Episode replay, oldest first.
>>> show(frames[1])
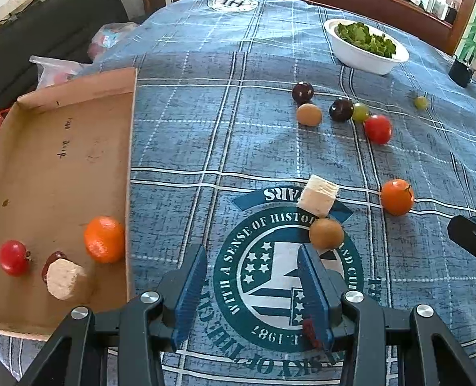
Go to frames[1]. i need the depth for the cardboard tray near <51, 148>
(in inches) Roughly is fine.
9 inches
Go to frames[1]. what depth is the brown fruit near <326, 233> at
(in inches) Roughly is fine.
7 inches
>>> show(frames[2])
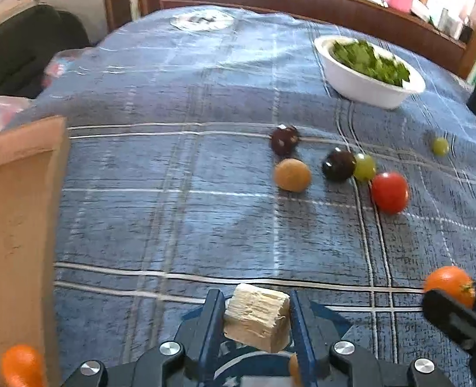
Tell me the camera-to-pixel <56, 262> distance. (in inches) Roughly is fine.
7 inches
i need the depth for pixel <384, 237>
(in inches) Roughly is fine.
7 inches
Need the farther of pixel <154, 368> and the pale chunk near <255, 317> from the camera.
the pale chunk near <255, 317>
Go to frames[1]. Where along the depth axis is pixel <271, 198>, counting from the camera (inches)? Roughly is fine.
8 inches
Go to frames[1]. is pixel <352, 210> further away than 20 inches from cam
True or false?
false
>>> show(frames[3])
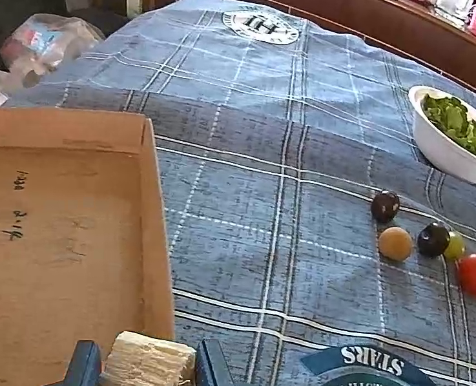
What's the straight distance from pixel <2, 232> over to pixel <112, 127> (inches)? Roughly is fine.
5 inches
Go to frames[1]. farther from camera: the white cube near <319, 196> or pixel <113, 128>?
pixel <113, 128>
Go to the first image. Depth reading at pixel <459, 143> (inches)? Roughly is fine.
10 inches
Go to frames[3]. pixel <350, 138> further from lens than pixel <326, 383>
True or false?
true
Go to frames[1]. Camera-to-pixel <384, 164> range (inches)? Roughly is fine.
9 inches
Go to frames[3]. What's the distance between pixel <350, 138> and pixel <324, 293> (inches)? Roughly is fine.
8 inches
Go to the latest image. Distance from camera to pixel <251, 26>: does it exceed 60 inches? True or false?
false
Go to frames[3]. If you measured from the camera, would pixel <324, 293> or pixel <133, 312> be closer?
pixel <133, 312>
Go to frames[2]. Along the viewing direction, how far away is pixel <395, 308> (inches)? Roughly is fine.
6 inches
